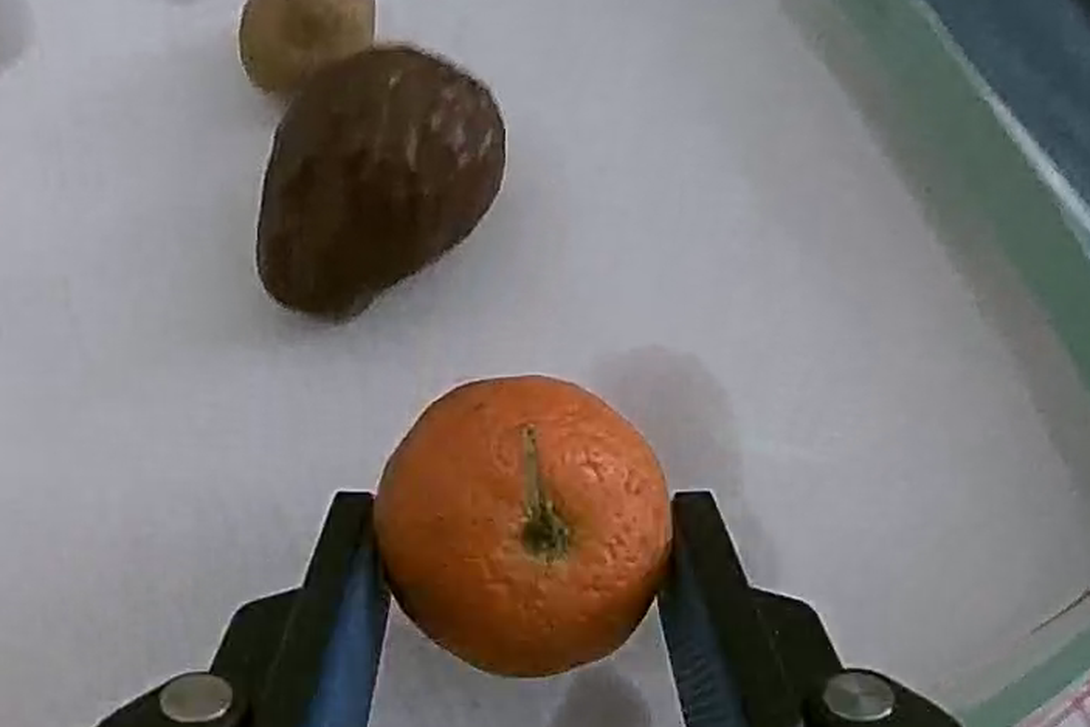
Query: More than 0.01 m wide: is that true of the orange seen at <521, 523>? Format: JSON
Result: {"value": true}
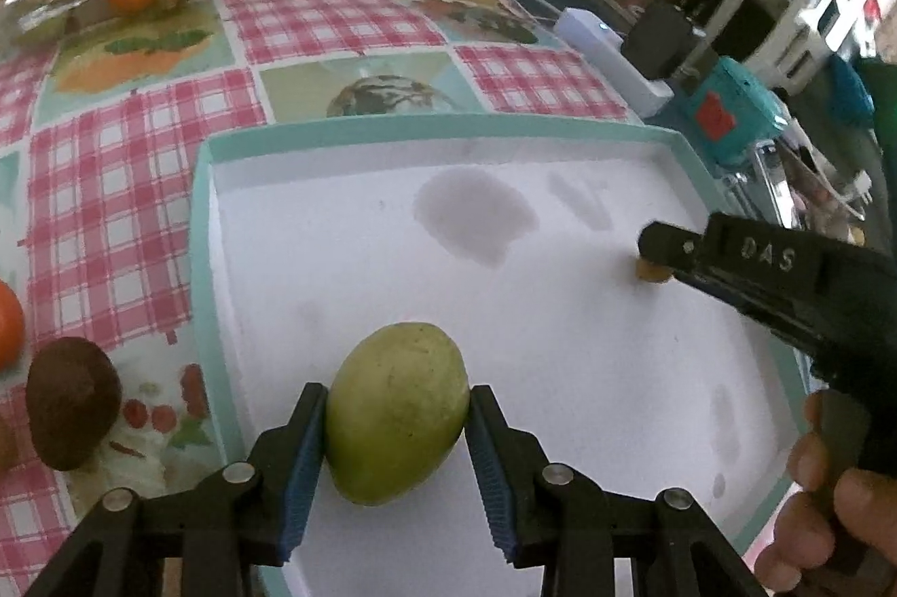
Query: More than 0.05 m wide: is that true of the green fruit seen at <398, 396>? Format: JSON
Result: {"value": false}
